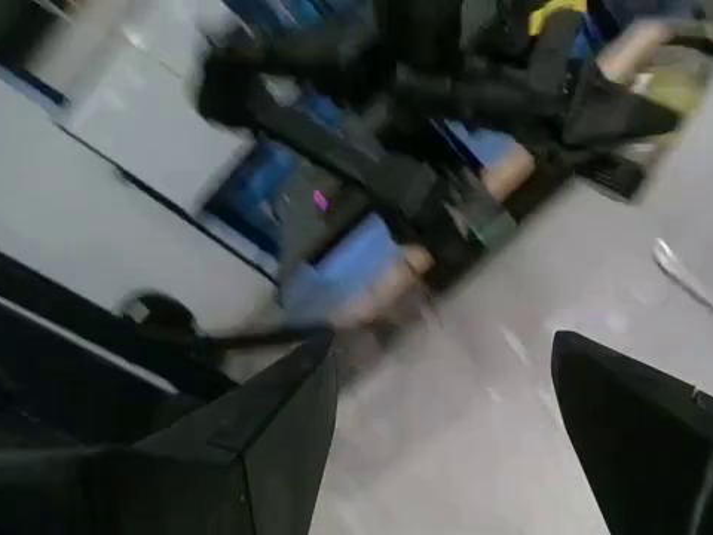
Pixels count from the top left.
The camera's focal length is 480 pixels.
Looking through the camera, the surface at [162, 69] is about 280 cm away.
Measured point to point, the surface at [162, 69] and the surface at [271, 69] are 271 cm apart.
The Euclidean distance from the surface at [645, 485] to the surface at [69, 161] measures 337 cm.
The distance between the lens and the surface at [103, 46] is 272 cm.
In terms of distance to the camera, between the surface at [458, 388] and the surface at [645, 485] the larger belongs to the surface at [458, 388].
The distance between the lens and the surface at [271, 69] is 45 cm.
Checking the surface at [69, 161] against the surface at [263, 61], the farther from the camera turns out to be the surface at [69, 161].
